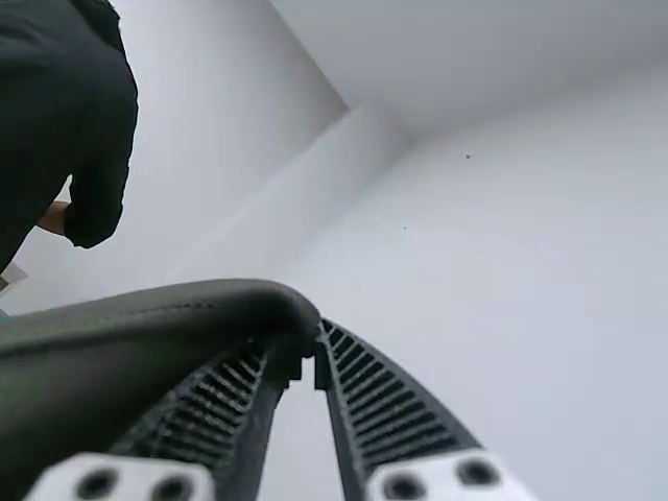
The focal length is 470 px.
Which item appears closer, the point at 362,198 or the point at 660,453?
the point at 660,453

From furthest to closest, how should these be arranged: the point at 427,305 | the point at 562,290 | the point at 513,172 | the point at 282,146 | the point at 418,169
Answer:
1. the point at 282,146
2. the point at 418,169
3. the point at 513,172
4. the point at 427,305
5. the point at 562,290

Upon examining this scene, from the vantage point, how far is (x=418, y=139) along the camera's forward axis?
51.28 inches

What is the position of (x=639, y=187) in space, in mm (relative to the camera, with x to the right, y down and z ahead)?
(365, -66, 557)

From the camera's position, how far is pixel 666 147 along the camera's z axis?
58.3 cm

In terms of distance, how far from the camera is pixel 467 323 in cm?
56.0

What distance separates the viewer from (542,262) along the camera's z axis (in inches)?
22.05

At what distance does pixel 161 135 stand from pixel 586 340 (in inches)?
46.06

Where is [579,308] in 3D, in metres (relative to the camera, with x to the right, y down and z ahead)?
(0.248, 0.064, 0.468)

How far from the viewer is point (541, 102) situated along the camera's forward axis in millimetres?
956

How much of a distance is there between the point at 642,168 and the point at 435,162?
1.757 feet

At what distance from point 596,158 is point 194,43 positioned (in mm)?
1083

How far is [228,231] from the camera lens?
1.22m

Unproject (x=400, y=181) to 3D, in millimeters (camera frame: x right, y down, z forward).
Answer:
(176, -151, 1143)

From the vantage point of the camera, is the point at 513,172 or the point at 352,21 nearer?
the point at 513,172

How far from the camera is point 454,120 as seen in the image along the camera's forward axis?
1.15 meters

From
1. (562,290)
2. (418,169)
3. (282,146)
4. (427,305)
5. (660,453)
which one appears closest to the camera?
(660,453)

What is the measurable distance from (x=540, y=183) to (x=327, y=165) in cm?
66.7

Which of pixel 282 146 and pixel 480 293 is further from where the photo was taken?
pixel 282 146

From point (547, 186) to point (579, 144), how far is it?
0.10 meters

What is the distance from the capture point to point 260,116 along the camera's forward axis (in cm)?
138.5

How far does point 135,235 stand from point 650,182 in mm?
1155

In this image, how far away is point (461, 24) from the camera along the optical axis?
958 millimetres
